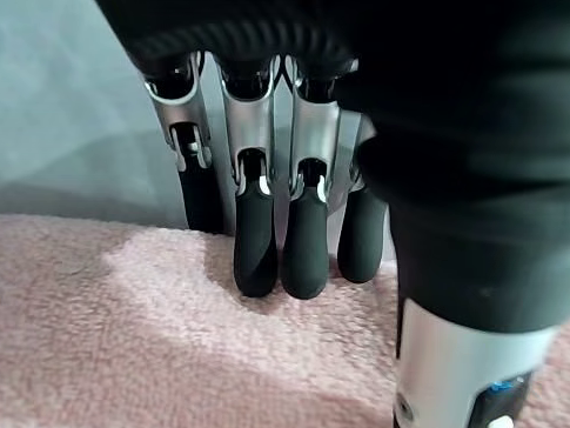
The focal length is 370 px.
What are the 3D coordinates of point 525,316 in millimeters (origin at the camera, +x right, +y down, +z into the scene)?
(41, 17, 59)

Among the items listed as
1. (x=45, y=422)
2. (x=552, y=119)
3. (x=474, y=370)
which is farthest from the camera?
(x=45, y=422)

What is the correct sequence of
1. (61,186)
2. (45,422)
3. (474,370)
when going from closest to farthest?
1. (474,370)
2. (45,422)
3. (61,186)

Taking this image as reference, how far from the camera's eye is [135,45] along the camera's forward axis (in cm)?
8.4

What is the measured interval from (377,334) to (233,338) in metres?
0.045

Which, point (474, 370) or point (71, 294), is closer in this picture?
point (474, 370)

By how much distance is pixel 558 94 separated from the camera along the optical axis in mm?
46

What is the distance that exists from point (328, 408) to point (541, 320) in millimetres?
58

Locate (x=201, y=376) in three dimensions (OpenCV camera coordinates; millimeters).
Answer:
(-24, 47, 102)

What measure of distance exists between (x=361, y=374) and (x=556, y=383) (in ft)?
0.158

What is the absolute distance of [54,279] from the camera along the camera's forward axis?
0.128 meters

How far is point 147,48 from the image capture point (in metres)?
0.085

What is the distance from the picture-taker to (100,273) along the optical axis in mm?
130

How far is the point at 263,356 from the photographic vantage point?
0.349ft

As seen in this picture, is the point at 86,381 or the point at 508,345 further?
the point at 86,381

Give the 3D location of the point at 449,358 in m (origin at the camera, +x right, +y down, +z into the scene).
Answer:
(0.033, 0.029, 0.069)

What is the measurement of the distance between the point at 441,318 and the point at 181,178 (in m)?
0.102

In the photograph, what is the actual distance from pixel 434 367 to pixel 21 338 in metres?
0.118

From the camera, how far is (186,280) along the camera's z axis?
12.7 centimetres

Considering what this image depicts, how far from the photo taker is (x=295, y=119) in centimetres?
12.4

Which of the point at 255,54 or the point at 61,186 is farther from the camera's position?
the point at 61,186

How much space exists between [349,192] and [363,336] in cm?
5.0

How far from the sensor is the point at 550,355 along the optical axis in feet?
0.288
